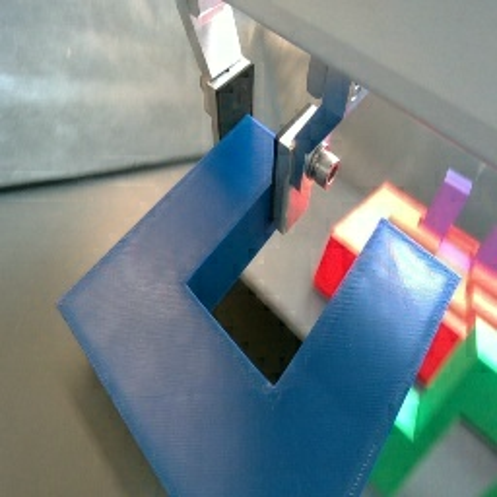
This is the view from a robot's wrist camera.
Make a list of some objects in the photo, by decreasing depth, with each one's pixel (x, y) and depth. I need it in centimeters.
purple plastic block: [449, 200], 37.8 cm
purple plastic block: [486, 255], 36.7 cm
red plastic block: [336, 261], 30.5 cm
red plastic block: [453, 331], 25.5 cm
green plastic block: [466, 387], 15.3 cm

